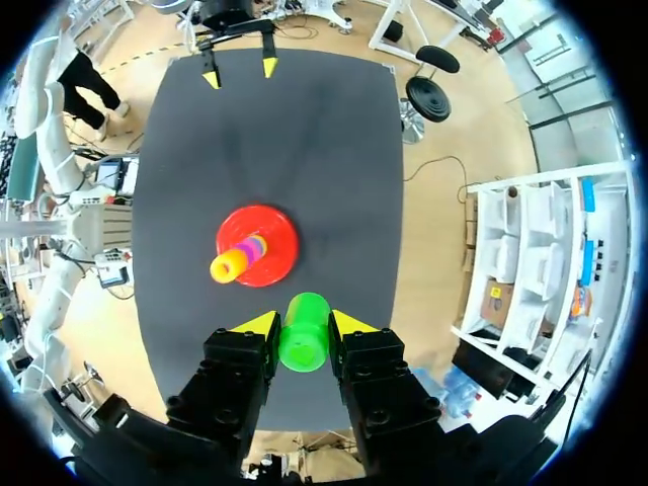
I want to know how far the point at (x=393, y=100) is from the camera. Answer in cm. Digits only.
46.1

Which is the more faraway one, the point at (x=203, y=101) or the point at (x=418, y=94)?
point at (x=418, y=94)

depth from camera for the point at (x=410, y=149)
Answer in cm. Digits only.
124.0

